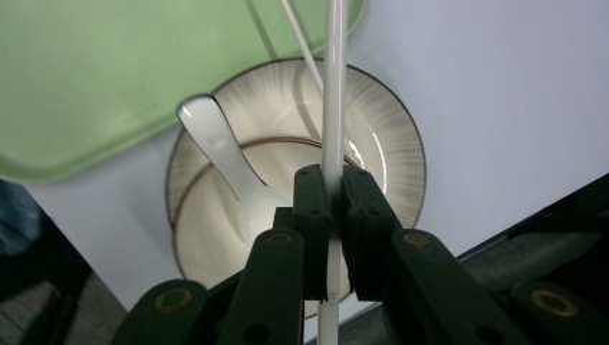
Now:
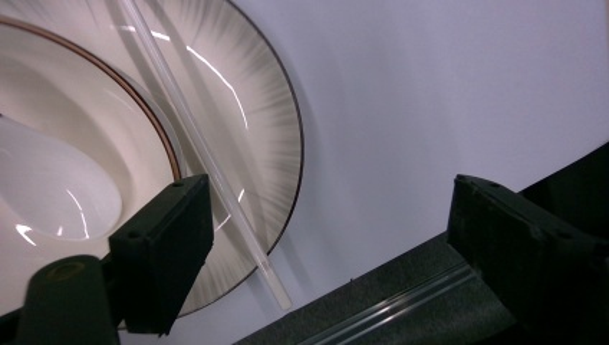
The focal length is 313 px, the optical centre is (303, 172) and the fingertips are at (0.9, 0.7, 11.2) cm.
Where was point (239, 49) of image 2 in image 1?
[381, 113]
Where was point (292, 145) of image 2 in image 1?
[416, 179]
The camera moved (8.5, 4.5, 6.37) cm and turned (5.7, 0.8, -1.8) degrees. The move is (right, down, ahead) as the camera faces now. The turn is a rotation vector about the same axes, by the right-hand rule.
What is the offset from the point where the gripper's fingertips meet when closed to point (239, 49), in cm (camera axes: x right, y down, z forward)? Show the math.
Match in image 1: (381, 113)
Lens distortion: small
Without the rotation = (381, 113) rotated by (-5.7, -0.8, 1.8) degrees = (377, 147)
Disparity in x = 377 - 239 = 138 px
Pixels from centre = 377 - 303 = 74 px
Depth = (focal length * move right - pixels from centre * move ahead) / disparity = (313 * 8.5 - 74 * 6.37) / 138 = (2660.5 - 471.38) / 138 = 2189.12 / 138 = 15.9 cm
Right of the camera = (x - centre x) * depth / focal length = (239 - 303) * 15.9 / 313 = -3.3 cm
Down from the camera = (y - centre y) * depth / focal length = (49 - 172) * 15.9 / 313 = -6.2 cm
Offset = (right, down, depth) - fingertips = (-3.3, -6.2, 15.9) - (0.9, 0.7, 11.2) = (-4.2, -6.9, 4.7) cm
Between the fingers? no
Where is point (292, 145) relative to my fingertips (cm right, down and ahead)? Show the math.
Match in image 1: (416, 179)
Lens distortion: small
Without the rotation = (416, 179) rotated by (-5.7, -0.8, 1.8) degrees = (411, 214)
Disparity in x = 411 - 292 = 119 px
Pixels from centre = 411 - 303 = 108 px
Depth = (focal length * move right - pixels from centre * move ahead) / disparity = (313 * 8.5 - 108 * 6.37) / 119 = (2660.5 - 687.96) / 119 = 1972.54 / 119 = 16.6 cm
Right of the camera = (x - centre x) * depth / focal length = (292 - 303) * 16.6 / 313 = -0.6 cm
Down from the camera = (y - centre y) * depth / focal length = (145 - 172) * 16.6 / 313 = -1.4 cm
Offset = (right, down, depth) - fingertips = (-0.6, -1.4, 16.6) - (0.9, 0.7, 11.2) = (-1.5, -2.1, 5.4) cm
Between the fingers? no
